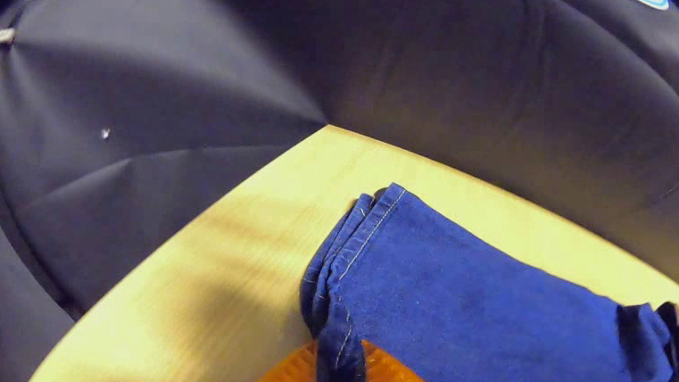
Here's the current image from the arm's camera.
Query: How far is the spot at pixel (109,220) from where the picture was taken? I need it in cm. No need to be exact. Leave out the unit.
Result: 30
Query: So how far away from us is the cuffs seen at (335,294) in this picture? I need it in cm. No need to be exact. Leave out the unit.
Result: 17
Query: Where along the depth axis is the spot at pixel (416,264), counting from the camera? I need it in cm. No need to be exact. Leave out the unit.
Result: 20
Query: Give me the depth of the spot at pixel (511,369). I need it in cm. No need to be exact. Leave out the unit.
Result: 14
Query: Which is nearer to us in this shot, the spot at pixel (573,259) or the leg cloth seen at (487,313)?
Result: leg cloth seen at (487,313)
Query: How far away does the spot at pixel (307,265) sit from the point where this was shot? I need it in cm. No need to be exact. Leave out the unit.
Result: 20
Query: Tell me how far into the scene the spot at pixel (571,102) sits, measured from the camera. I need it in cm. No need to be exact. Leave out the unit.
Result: 20
